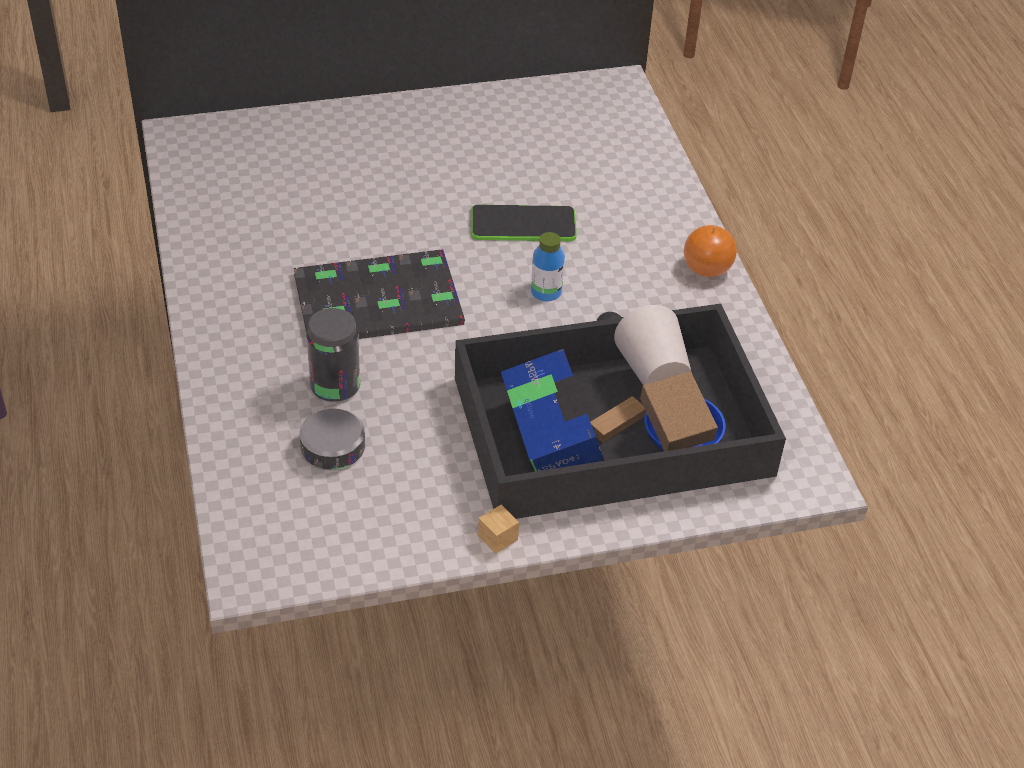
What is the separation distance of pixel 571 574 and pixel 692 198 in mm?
698

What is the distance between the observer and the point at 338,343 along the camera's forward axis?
207.5cm

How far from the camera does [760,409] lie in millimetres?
2088

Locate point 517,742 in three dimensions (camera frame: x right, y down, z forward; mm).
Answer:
(9, 569, 2512)

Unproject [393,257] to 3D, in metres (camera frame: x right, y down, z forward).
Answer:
(-0.176, -0.188, 2.348)

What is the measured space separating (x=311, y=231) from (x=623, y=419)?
1.965 feet

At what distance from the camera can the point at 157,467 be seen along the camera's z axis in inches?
113.45

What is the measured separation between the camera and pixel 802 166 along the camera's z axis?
11.734 feet

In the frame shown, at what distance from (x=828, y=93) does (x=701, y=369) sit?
176.4 cm

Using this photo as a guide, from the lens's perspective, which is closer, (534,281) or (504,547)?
(504,547)

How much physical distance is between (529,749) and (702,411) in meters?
0.739

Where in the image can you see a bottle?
[548,268]

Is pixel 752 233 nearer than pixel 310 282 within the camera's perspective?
No

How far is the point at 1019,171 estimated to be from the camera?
3.595 metres

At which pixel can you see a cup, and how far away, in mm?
(652, 343), 2109 mm

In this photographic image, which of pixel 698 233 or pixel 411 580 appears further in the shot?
pixel 698 233

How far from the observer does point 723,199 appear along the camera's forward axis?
3483mm

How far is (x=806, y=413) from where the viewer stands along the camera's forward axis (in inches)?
85.65

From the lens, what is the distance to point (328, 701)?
8.371ft
